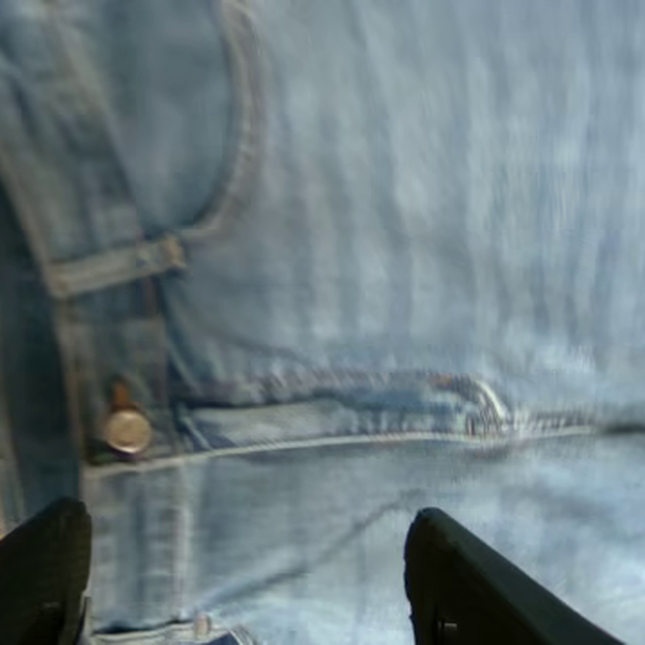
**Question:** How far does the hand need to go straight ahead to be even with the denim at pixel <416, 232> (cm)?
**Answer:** Around 17.6 centimetres forward.

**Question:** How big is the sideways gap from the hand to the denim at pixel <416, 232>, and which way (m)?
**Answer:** About 0.071 metres to the right.

